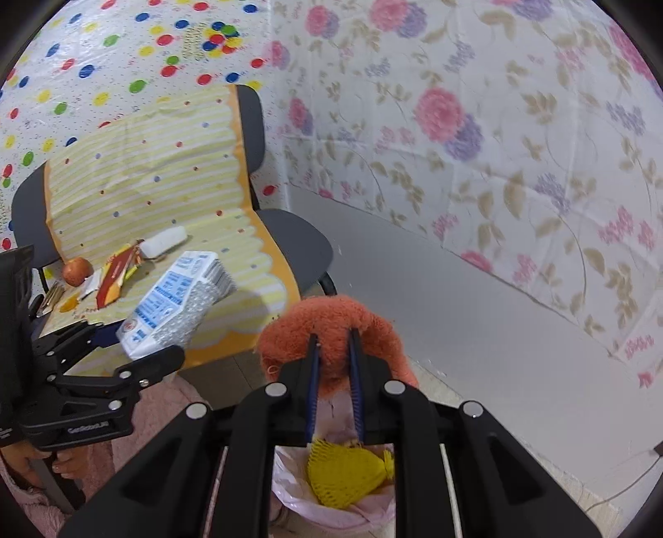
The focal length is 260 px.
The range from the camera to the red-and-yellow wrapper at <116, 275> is 327 mm.
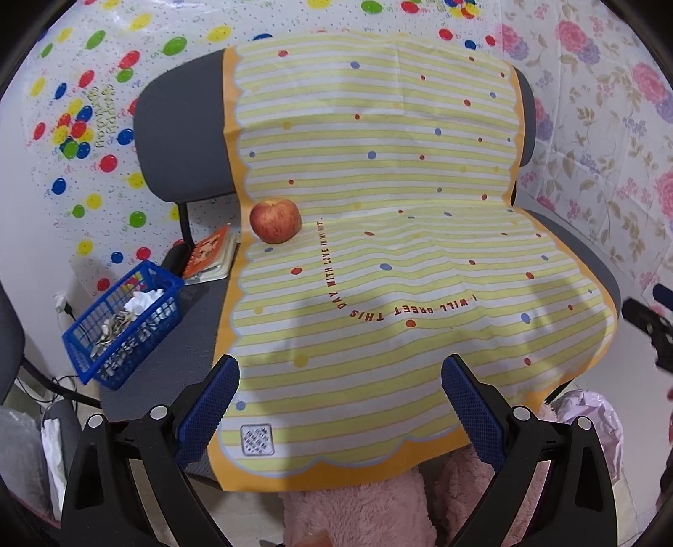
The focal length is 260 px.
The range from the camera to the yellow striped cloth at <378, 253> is 342 mm.
